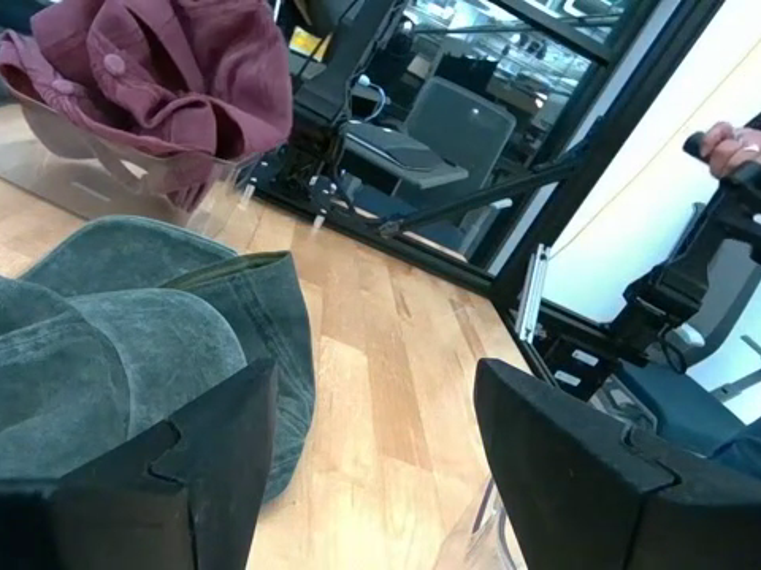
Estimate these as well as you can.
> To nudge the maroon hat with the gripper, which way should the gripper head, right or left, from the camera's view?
left
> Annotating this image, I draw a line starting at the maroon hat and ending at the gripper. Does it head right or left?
right
